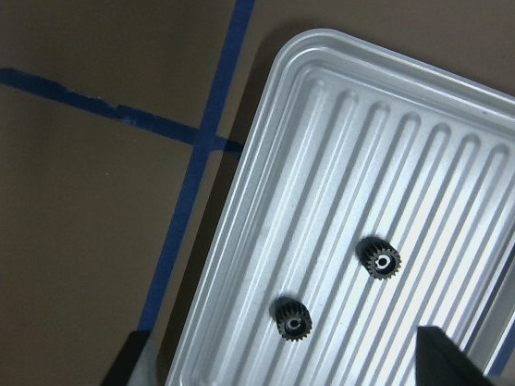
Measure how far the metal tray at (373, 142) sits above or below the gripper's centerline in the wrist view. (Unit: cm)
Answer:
7.3 up
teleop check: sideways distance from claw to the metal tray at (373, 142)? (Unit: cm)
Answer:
6.0 to the right
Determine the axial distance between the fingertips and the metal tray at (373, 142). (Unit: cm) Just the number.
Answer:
10.3
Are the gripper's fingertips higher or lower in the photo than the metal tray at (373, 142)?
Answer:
lower
